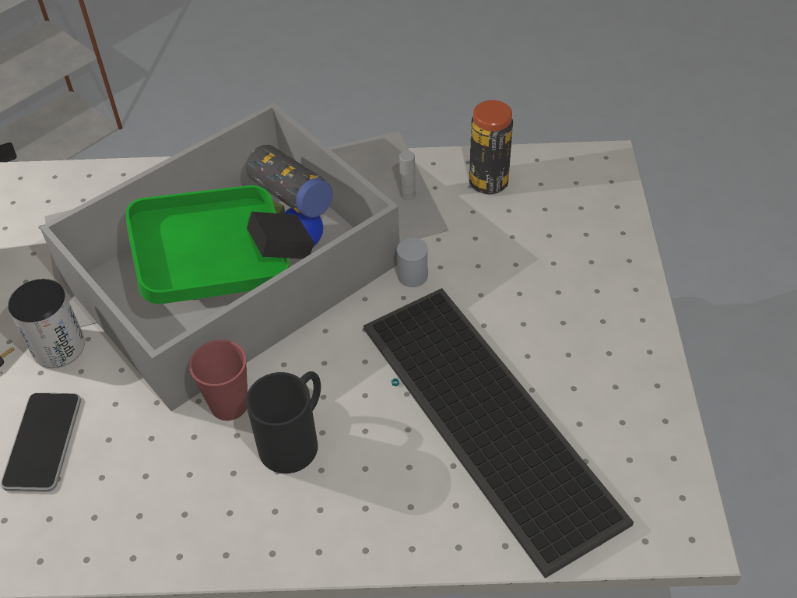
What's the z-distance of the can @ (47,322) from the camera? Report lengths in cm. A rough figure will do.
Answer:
133 cm
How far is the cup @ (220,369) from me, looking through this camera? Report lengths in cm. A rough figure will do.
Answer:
134 cm
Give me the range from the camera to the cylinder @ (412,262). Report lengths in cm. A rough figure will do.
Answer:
144 cm
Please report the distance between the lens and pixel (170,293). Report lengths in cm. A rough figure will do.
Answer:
134 cm
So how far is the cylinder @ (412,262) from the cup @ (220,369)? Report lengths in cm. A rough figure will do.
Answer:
31 cm
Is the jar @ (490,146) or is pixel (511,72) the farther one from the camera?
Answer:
Pixel (511,72)
